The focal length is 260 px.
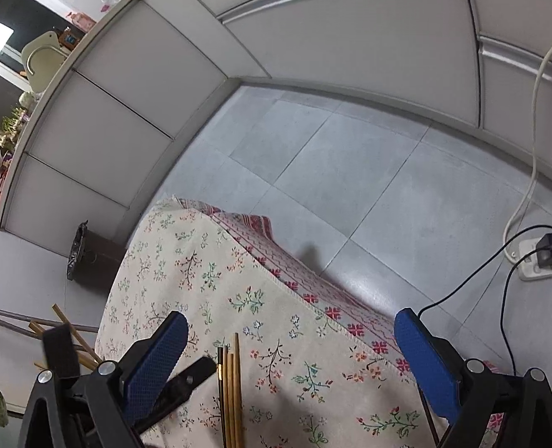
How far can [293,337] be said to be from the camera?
0.241 m

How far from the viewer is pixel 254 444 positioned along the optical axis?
208 mm

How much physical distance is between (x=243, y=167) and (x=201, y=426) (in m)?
0.768

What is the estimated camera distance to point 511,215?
1.128 feet

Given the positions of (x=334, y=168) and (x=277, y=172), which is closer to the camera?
(x=334, y=168)

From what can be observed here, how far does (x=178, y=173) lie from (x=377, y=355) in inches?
45.74

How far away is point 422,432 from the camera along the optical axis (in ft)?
0.432

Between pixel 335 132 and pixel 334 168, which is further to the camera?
pixel 335 132

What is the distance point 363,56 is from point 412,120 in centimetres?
21.7

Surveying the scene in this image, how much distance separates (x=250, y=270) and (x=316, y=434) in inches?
7.82

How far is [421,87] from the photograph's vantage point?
0.412 metres

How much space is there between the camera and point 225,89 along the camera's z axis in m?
1.157

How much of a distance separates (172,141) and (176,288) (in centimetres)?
98.5

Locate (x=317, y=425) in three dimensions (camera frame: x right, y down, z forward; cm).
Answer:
(3.7, 19.2, 18.7)

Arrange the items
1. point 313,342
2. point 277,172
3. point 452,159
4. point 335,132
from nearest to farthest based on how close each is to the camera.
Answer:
point 313,342
point 452,159
point 335,132
point 277,172

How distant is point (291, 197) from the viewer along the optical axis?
0.686 meters

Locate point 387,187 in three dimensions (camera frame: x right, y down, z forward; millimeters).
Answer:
(249, -86, 534)

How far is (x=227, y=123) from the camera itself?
42.20 inches

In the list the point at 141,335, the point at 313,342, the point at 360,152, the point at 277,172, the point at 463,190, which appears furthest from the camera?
the point at 277,172

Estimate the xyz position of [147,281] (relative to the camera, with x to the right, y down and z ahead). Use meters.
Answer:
(-0.244, 0.104, 0.432)

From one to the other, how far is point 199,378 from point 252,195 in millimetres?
637

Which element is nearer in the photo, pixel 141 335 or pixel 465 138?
pixel 141 335

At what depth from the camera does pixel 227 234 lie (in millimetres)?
361
